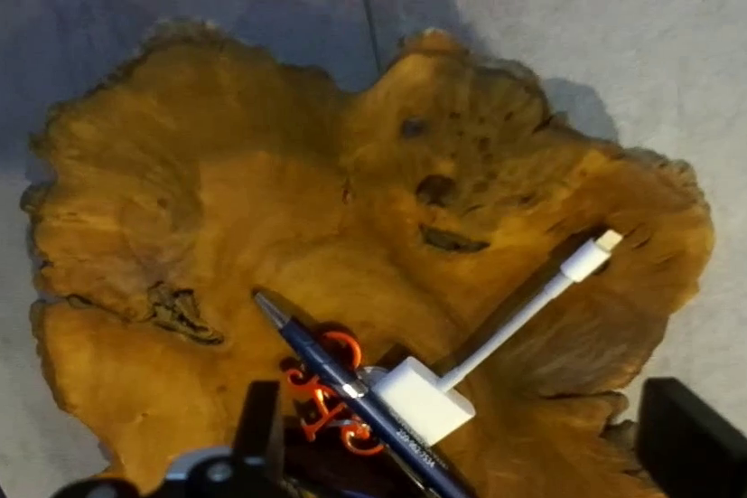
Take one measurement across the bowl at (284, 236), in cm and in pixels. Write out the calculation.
Actual size ≈ 21.8 cm
Edge pixels: (31, 250), (682, 307)
Apparent size = sqrt((682 - 31)^2 + (307 - 250)^2) = 653 px
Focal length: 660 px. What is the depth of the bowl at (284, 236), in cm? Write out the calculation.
Distance from the camera = focal length * actual size / apparent size = 660 * 21.8 / 653 = 22.0 cm
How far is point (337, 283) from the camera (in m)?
0.254
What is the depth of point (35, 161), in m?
0.263
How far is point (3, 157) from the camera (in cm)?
26.3
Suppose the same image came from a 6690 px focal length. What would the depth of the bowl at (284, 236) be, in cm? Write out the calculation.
Distance from the camera = focal length * actual size / apparent size = 6690 * 21.8 / 653 = 223.3 cm
